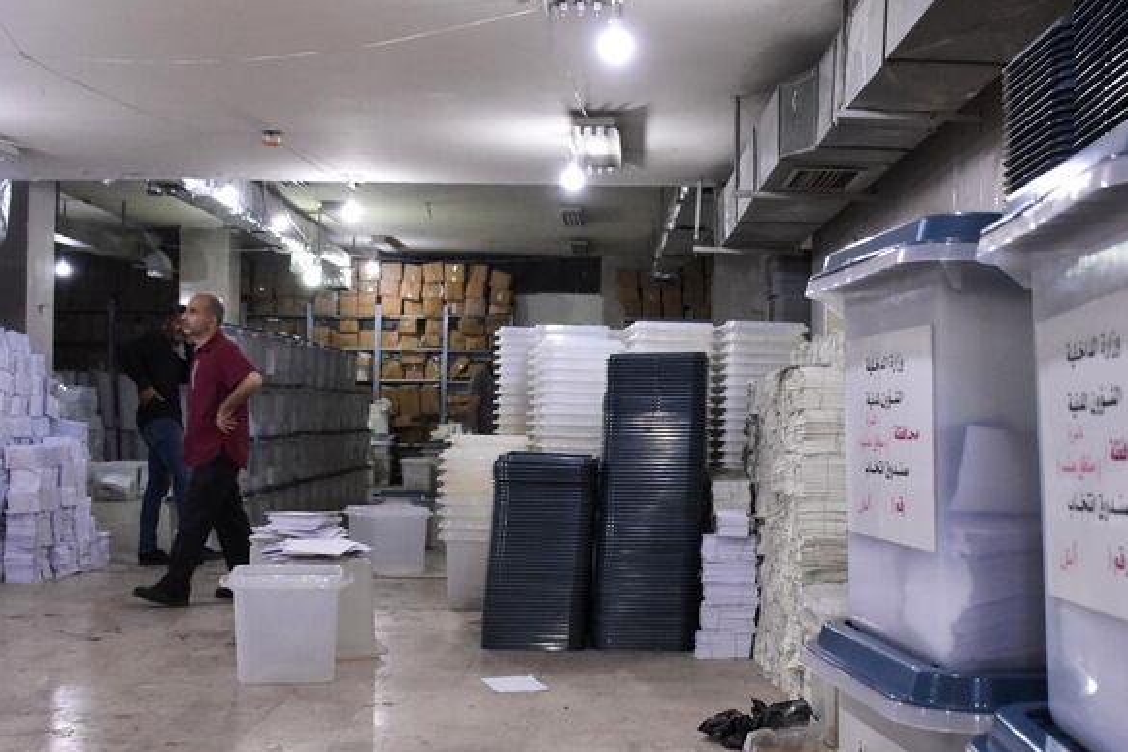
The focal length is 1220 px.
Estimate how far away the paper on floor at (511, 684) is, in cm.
478.1
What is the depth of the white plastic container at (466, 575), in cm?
658.6
